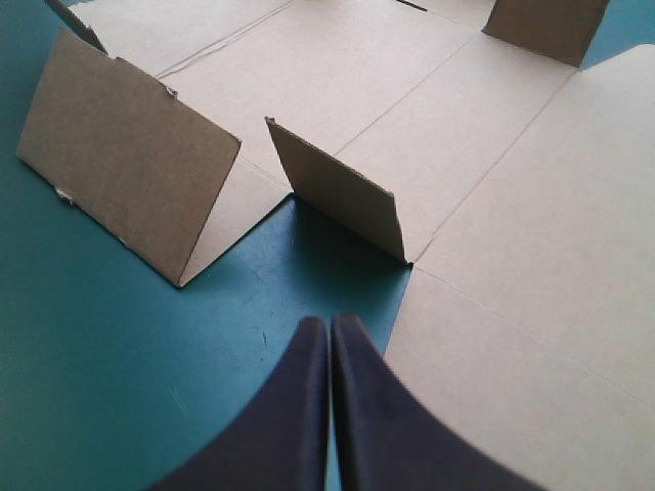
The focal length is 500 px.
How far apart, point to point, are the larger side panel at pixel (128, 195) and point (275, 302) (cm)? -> 11.9 centimetres
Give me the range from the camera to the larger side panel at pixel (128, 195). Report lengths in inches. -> 12.9 inches
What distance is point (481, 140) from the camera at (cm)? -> 40.0 centimetres
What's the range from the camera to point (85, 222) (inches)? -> 13.2 inches
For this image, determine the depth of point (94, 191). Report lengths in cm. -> 33.9 centimetres
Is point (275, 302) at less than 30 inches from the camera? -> Yes
